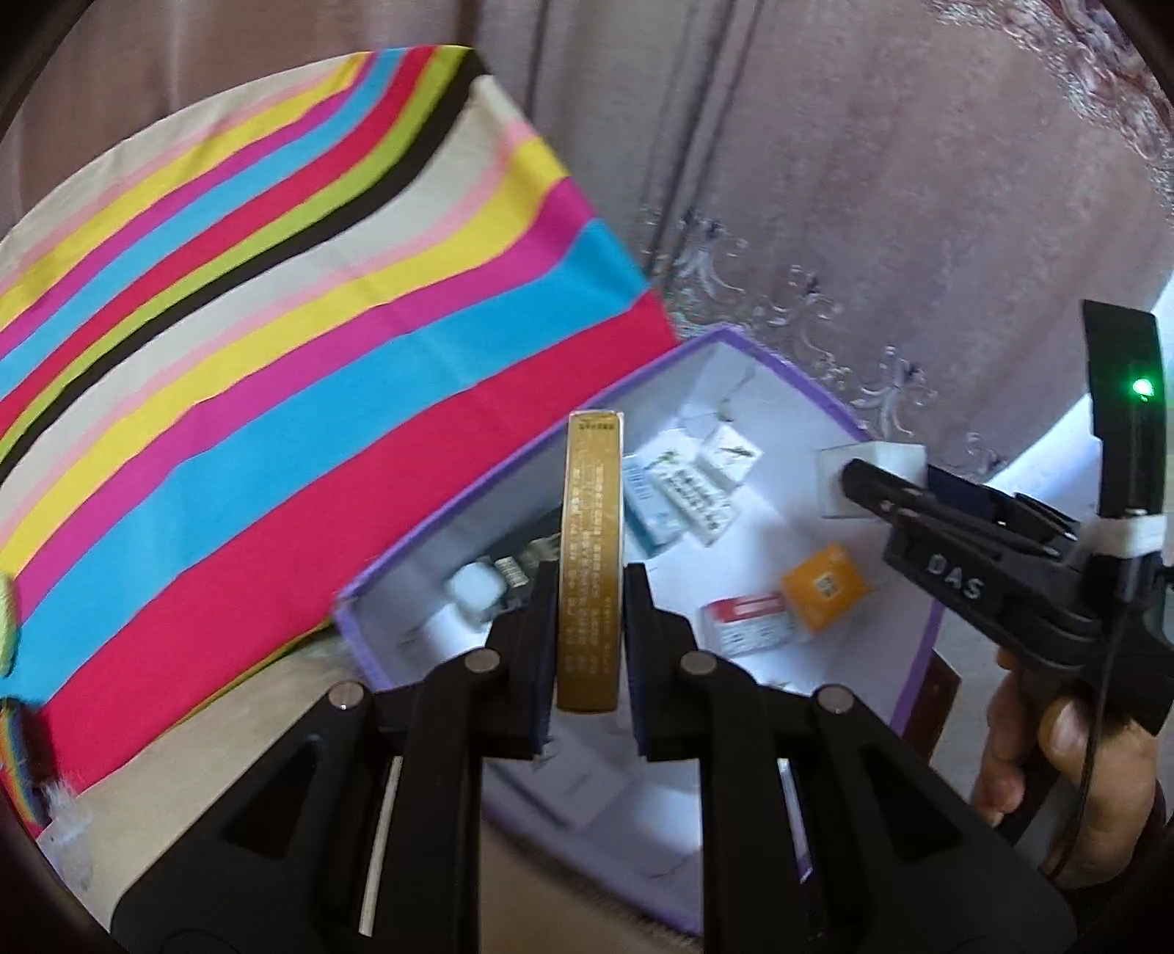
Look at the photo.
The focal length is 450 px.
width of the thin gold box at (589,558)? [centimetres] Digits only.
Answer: 1.5
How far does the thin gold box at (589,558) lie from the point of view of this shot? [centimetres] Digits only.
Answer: 10.3
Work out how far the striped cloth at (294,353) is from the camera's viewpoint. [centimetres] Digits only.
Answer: 23.9
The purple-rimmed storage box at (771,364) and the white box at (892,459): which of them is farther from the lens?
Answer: purple-rimmed storage box
